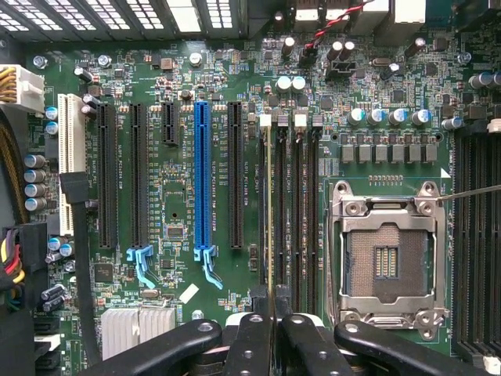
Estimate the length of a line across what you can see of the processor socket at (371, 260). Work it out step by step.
True size ≈ 7.6 cm
Edge pixels: (327, 260), (445, 261)
Apparent size = √((445 − 327)² + (261 − 260)²) = 118 px
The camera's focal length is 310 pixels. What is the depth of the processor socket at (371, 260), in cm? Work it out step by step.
Distance from the camera = focal length × true size / apparent size = 310 × 7.6 / 118 = 20.0 cm
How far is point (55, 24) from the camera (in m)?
0.18
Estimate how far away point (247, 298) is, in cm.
19.9
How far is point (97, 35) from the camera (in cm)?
18.9
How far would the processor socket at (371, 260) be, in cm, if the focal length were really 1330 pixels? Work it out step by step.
Distance from the camera = focal length × true size / apparent size = 1330 × 7.6 / 118 = 85.7 cm
